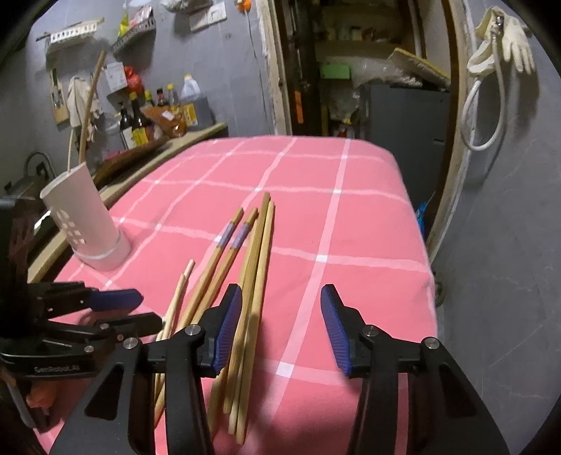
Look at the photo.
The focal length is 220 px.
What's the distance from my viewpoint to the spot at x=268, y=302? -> 16 centimeters
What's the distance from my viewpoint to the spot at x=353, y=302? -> 15 centimeters
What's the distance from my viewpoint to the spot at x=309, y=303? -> 16 centimeters
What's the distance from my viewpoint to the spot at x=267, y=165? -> 33 centimeters
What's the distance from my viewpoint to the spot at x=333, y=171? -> 29 centimeters
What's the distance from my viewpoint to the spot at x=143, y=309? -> 16 centimeters
